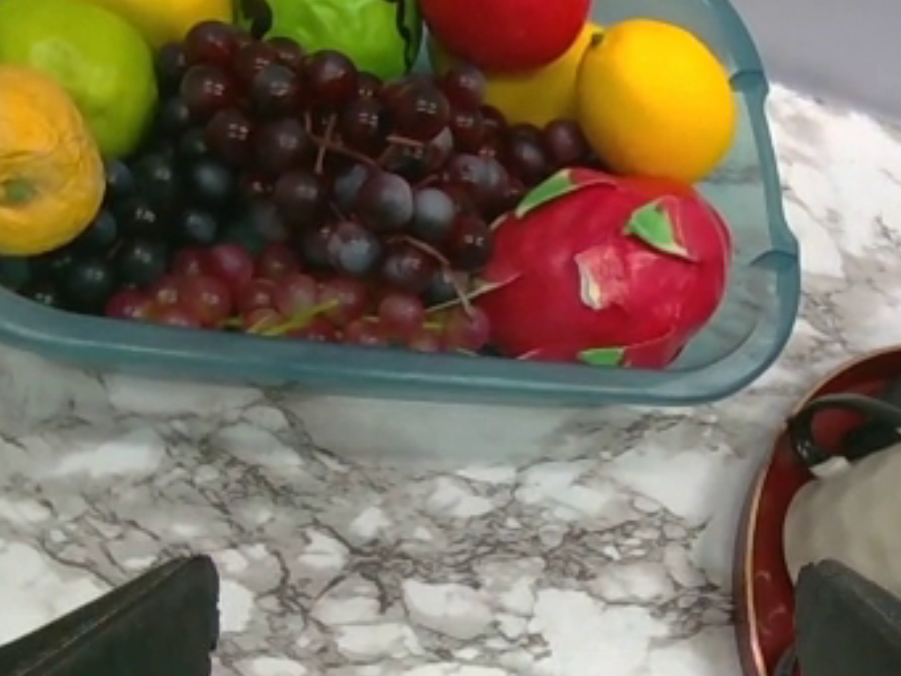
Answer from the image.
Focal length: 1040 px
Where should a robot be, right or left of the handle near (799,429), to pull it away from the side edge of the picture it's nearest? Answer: Left
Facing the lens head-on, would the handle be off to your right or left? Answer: Left
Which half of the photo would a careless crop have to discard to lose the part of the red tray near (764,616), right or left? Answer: Right
